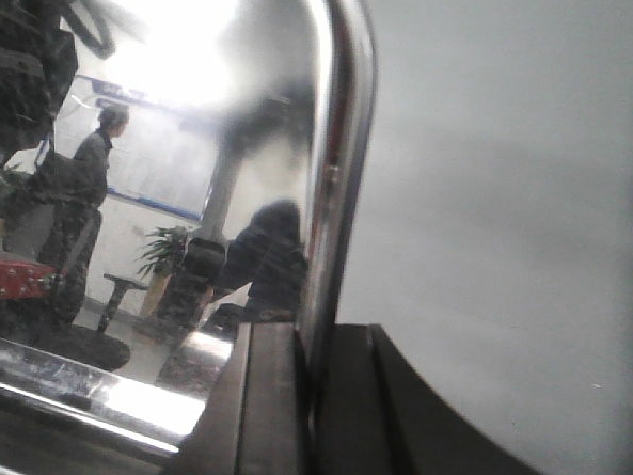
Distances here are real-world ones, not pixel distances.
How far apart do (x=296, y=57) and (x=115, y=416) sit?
0.528 ft

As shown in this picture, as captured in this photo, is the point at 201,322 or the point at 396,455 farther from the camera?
the point at 201,322

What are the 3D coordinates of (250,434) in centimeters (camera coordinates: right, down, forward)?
(-1.0, 2.9, 8.0)

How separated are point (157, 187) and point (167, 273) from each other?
33 millimetres

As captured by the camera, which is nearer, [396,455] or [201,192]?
[396,455]

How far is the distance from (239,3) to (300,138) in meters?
0.05

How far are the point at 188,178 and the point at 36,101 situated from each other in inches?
2.81

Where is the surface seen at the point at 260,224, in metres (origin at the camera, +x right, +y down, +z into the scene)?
(-0.020, -0.005, 0.188)

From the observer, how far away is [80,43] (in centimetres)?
19.5

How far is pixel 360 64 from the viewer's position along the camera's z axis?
0.27 m

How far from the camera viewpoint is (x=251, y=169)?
189 millimetres

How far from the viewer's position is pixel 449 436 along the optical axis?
0.07 meters

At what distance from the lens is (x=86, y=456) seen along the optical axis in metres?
0.22

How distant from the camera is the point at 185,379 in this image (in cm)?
21.5

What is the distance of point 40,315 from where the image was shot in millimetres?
219

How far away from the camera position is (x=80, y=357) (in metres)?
0.22
